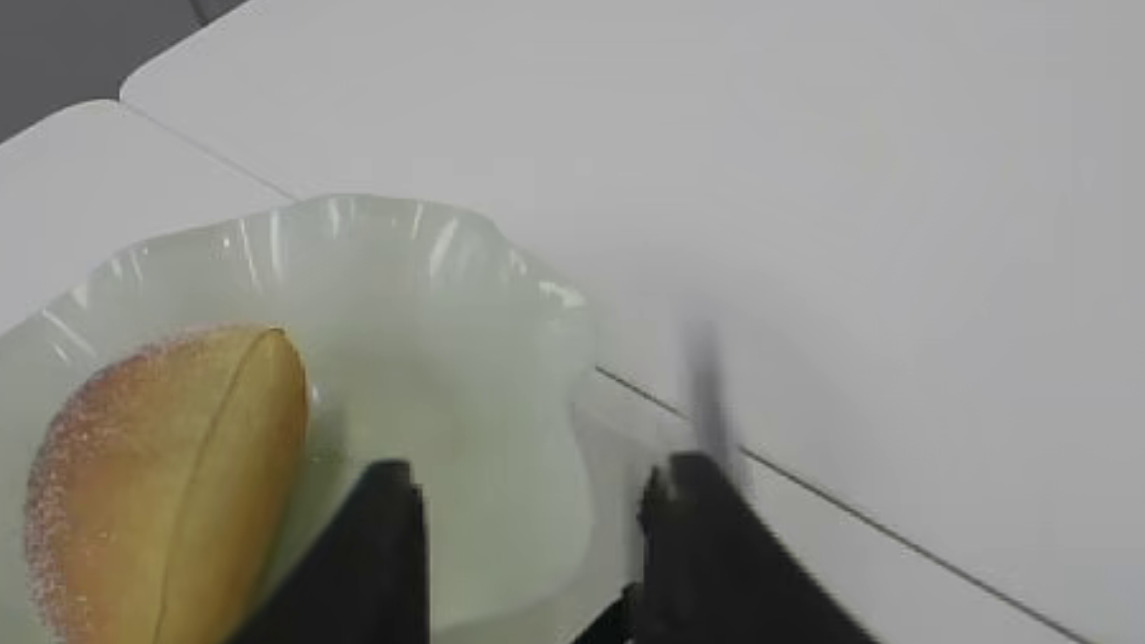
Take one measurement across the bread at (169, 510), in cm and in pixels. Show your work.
True size ≈ 6.5 cm
Opposite edges: (34, 465), (271, 544)
Size in the image = sqrt((271 - 34)^2 + (544 - 465)^2) = 250 px
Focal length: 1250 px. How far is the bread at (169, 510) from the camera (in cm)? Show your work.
Depth = focal length * true size / size in the image = 1250 * 6.5 / 250 = 32.5 cm
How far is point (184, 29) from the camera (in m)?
1.16
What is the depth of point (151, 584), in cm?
31.1
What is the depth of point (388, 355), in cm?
40.7
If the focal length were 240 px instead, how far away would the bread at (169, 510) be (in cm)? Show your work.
Depth = focal length * true size / size in the image = 240 * 6.5 / 250 = 6.2 cm
